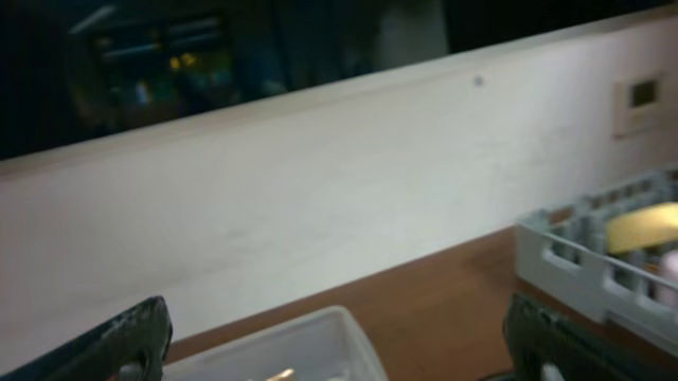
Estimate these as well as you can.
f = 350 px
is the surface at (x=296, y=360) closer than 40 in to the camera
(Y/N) Y.
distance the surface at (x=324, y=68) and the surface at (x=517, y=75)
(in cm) Approximately 39.6 cm.
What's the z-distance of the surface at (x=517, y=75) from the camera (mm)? Approximately 687 mm.
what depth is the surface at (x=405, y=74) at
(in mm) Approximately 630 mm.
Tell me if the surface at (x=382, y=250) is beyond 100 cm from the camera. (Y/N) N.
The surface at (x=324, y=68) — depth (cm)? Approximately 59.2 cm.
